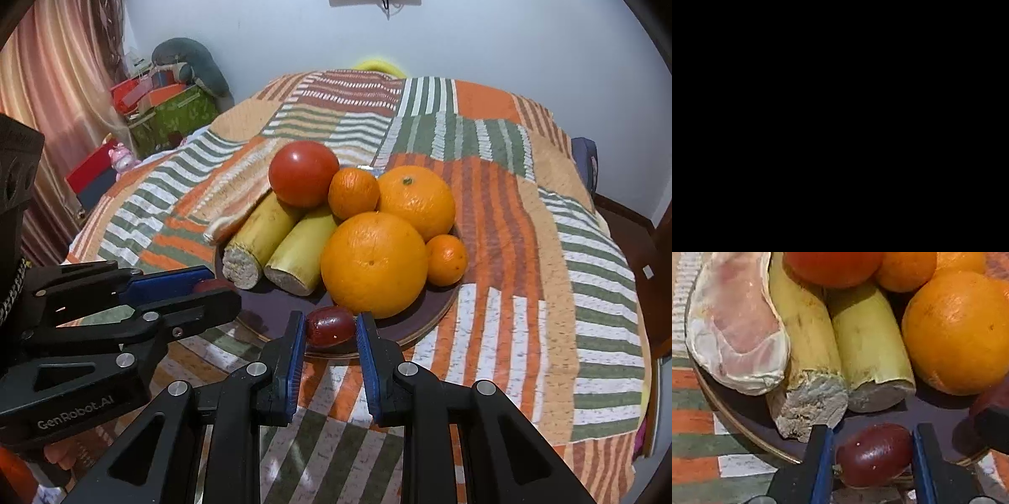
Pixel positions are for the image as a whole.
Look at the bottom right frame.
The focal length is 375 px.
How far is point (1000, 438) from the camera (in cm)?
13.2
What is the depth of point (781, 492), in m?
0.086
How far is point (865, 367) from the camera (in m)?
0.155
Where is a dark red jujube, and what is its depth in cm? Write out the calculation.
Pixel: (874, 454)
Opposite edges: (872, 425), (876, 487)
Apparent size = √((876 − 872)² + (487 − 425)²) = 62 px
Physical size ≈ 2.0 cm
Distance from the camera = focal length × physical size / apparent size = 375 × 2.0 / 62 = 12.1 cm
